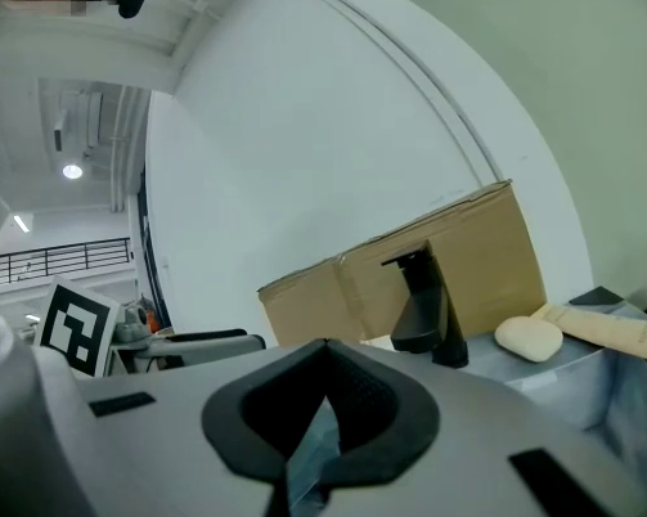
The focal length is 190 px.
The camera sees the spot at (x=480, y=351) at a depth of 8.0 inches.
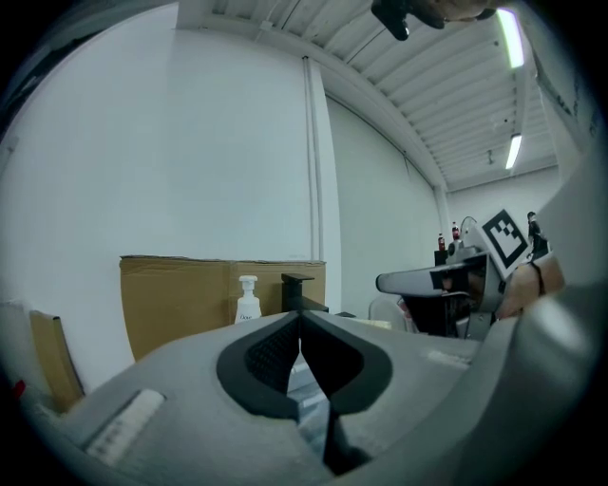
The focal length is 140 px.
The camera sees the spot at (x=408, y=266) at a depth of 54.7 inches.
